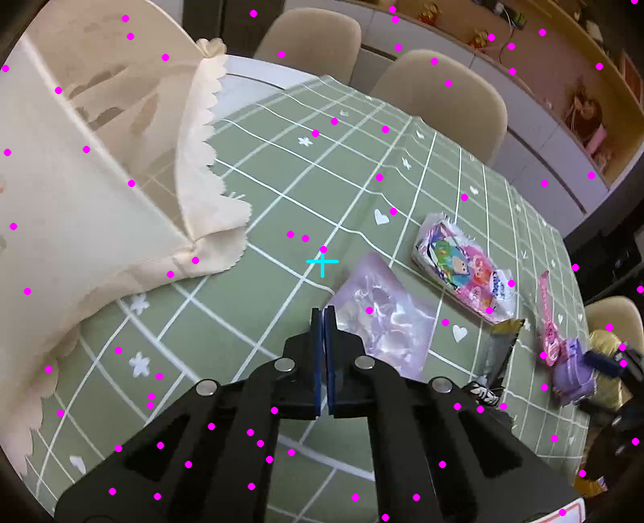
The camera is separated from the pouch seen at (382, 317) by 13 cm.
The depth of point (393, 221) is 20 cm.
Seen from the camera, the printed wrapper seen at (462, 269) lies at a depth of 17 cm.
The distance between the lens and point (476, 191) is 26 cm.
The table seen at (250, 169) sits 19 cm from the camera.
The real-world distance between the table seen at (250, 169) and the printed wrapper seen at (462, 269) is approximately 19 cm.
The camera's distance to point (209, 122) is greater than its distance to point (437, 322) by 6 cm.
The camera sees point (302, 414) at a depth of 6 cm.
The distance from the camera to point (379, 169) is 23 cm.
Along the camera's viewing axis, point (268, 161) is 20 cm out.
